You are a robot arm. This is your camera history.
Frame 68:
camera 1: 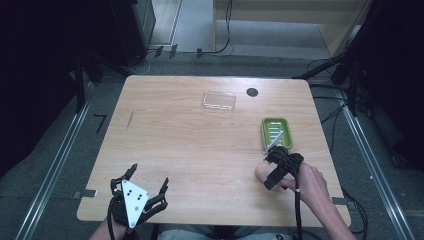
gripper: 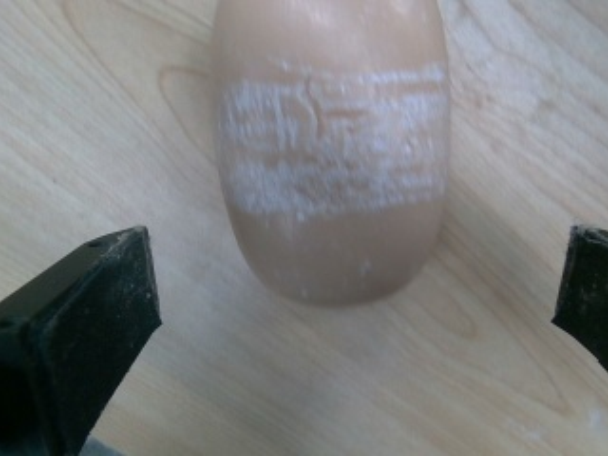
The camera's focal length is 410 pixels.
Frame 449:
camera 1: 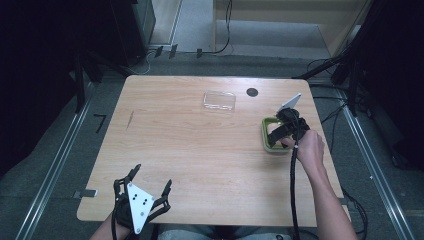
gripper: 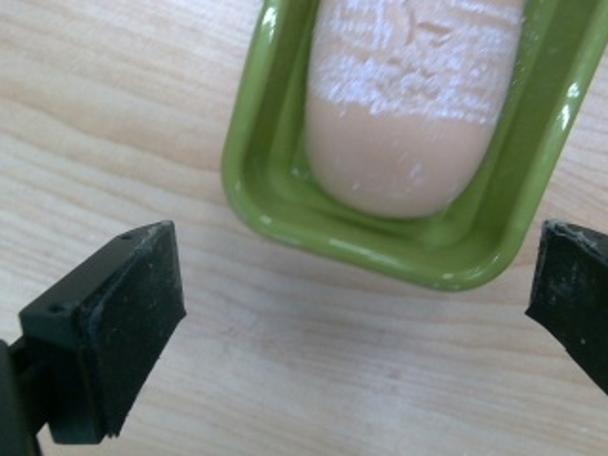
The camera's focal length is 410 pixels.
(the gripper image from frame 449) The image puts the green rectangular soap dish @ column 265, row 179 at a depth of 138 mm.
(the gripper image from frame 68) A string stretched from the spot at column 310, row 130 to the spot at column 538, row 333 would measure 105 mm.
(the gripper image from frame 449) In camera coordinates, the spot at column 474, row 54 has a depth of 107 mm.
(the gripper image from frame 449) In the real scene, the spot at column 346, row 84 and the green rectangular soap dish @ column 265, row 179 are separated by 42 mm, point to point.
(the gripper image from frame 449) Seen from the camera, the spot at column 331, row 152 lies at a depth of 122 mm.
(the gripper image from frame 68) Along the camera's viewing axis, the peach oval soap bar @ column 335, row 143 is 91 mm out.
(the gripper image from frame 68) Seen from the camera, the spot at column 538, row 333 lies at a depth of 133 mm.
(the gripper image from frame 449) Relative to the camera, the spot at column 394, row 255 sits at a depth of 123 mm.
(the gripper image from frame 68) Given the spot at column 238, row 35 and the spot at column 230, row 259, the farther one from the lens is the spot at column 230, row 259.
